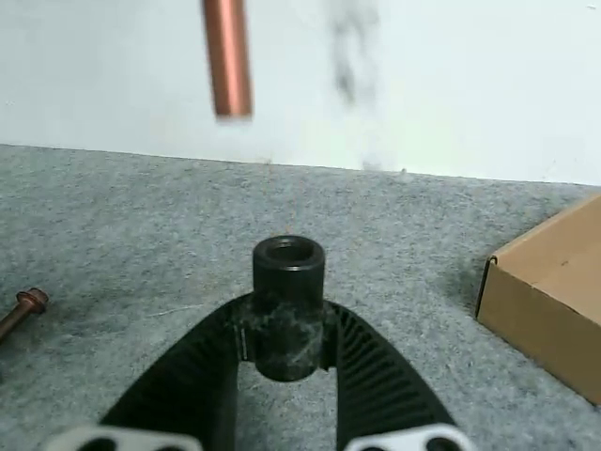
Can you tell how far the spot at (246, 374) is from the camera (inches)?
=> approximately 9.6 inches
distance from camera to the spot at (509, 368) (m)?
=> approximately 0.238 meters
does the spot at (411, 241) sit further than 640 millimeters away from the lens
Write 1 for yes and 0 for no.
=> 0
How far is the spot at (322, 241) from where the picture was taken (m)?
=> approximately 0.353 meters
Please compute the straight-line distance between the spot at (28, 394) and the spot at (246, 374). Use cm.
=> approximately 12.5 centimeters
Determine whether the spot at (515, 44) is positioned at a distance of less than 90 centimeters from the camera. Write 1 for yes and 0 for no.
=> 1
